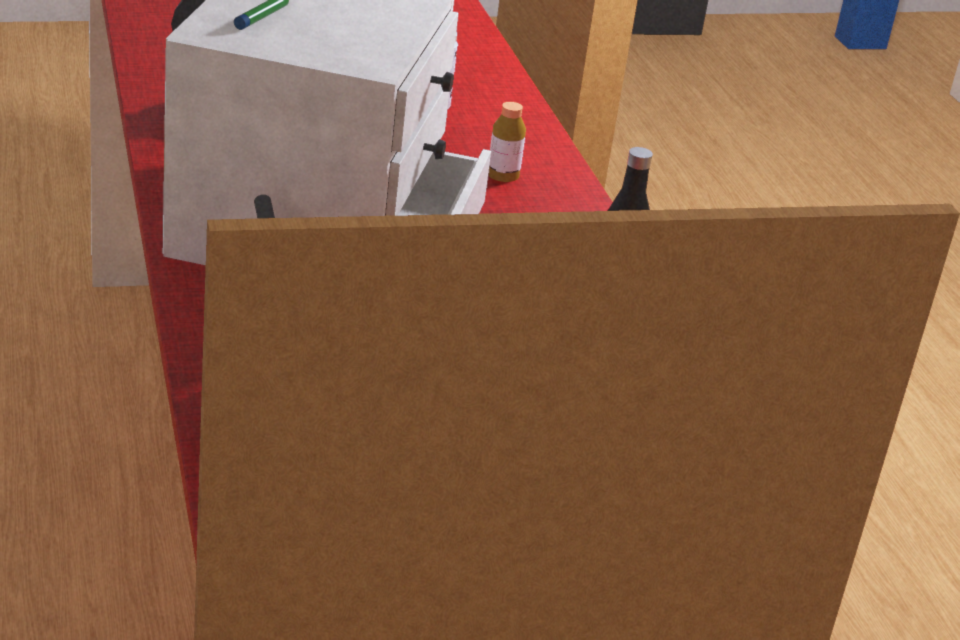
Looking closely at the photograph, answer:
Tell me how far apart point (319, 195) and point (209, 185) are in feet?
0.484

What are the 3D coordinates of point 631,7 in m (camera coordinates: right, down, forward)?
(0.312, -0.644, 3.365)

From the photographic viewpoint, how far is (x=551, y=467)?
5.324 ft

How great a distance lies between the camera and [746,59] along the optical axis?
5.092 m

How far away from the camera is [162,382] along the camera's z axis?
3.257 m

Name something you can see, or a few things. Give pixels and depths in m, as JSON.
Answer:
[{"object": "bottle", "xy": [507, 144], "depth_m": 2.442}]

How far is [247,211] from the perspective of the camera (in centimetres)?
211.1

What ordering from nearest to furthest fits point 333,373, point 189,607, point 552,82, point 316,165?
point 333,373
point 316,165
point 189,607
point 552,82

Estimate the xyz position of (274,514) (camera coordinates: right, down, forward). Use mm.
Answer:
(-197, 187, 1566)

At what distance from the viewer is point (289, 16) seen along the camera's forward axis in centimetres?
212.5

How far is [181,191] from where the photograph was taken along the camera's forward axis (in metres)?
2.116

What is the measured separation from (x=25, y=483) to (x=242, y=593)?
145.5cm

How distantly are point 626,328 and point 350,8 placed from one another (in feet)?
2.668

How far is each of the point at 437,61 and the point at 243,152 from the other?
29.2 cm

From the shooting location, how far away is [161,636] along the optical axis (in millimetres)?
2653

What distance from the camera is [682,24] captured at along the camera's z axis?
518.0cm

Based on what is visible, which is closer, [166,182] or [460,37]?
[166,182]

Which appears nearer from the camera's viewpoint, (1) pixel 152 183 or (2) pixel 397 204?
(2) pixel 397 204
